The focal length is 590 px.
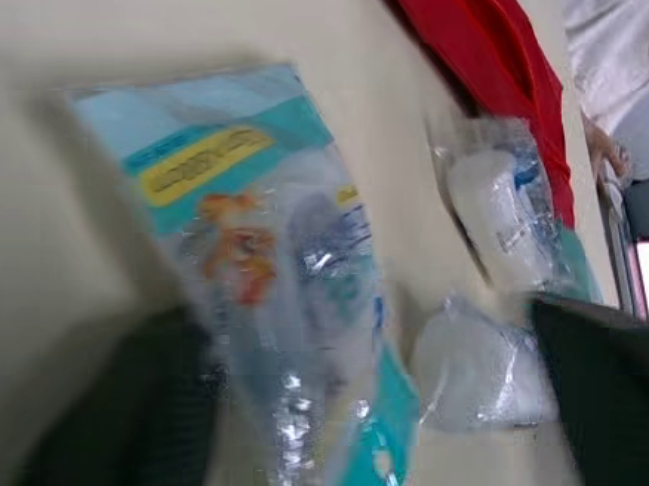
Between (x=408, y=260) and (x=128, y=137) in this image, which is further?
(x=408, y=260)

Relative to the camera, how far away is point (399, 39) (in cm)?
21.2

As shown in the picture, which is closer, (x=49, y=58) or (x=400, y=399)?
(x=49, y=58)

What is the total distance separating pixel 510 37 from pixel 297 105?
22.2 centimetres

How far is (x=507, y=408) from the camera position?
16.1 cm

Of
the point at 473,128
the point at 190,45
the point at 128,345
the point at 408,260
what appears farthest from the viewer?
the point at 473,128

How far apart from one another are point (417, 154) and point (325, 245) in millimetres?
107

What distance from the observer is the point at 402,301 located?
0.584 feet

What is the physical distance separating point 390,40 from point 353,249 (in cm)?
10.9

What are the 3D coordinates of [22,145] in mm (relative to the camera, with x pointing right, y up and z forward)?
(-41, 13, 80)

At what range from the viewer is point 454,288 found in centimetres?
21.8

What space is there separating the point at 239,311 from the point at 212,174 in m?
0.02

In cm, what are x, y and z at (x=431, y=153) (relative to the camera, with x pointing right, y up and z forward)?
(4.1, 3.3, 22.2)

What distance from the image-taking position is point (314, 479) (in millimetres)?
100

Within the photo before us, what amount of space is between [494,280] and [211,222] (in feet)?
0.61

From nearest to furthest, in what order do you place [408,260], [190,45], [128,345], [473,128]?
[128,345], [190,45], [408,260], [473,128]

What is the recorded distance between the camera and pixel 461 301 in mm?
168

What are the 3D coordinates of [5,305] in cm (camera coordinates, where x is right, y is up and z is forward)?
(-4.1, -0.8, 7.4)

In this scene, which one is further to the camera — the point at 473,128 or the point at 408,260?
the point at 473,128

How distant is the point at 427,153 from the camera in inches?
8.63

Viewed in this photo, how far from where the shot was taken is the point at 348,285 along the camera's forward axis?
11.8cm

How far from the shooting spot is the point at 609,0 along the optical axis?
100.2cm
